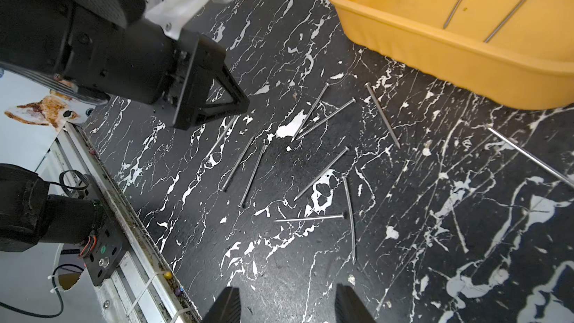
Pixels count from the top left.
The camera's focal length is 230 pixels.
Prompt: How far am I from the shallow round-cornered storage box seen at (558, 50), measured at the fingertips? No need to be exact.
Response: 11 inches

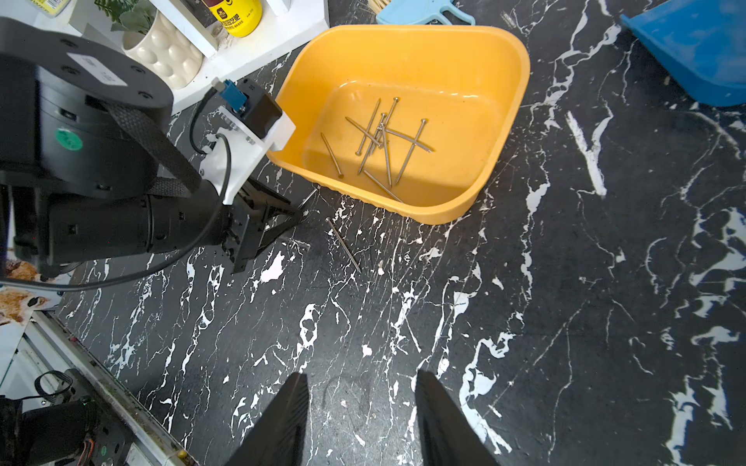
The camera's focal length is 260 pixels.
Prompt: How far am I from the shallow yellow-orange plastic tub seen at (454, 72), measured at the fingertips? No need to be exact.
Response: 11 inches

